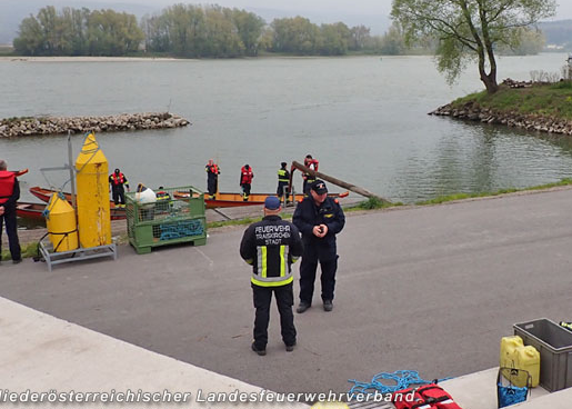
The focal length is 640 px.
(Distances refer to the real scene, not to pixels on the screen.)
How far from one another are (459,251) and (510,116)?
142 feet

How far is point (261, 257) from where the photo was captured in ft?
21.9

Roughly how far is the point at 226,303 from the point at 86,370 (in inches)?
127

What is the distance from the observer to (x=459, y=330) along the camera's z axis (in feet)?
24.8

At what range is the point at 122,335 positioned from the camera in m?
7.45

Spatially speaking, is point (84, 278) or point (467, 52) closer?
point (84, 278)

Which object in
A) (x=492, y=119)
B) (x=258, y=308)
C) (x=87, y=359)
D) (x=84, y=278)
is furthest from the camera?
(x=492, y=119)

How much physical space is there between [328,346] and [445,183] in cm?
2423

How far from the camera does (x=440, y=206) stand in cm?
1416

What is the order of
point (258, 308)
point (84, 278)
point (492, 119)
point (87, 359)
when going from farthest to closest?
point (492, 119)
point (84, 278)
point (258, 308)
point (87, 359)

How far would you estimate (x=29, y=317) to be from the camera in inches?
251

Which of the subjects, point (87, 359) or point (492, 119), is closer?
point (87, 359)

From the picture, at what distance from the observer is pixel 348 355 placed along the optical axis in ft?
22.6

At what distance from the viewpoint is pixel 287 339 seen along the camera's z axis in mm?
6937

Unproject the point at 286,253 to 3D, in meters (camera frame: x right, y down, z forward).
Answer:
(0.00, 0.53, 6.78)

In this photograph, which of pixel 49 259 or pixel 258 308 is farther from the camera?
pixel 49 259

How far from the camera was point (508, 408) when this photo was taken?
5.24 metres

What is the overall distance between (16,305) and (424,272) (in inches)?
226

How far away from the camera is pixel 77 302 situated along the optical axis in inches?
333

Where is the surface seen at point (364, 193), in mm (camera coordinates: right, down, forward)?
(1894, -254, 15305)

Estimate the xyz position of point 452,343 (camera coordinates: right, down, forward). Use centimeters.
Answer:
(187, 157, 718)

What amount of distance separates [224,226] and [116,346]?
7107 mm

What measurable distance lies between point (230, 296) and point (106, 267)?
2.43m
